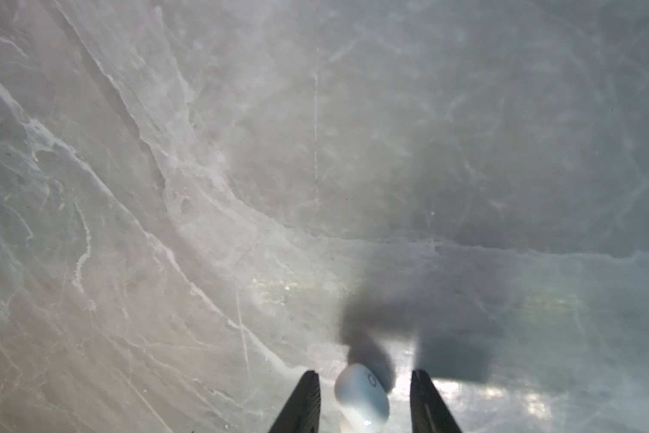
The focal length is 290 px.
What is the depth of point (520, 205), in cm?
8.5
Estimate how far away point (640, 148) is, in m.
0.075
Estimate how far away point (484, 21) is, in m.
0.079
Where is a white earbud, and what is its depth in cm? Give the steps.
Position in the image: (361, 395)
Endpoints: (338, 406), (387, 398)
Apparent size = sqrt((387 - 338)^2 + (406 - 398)^2) = 50 px
True size: about 1.7 cm
Depth = focal length * true size / apparent size = 290 * 1.7 / 50 = 9.9 cm
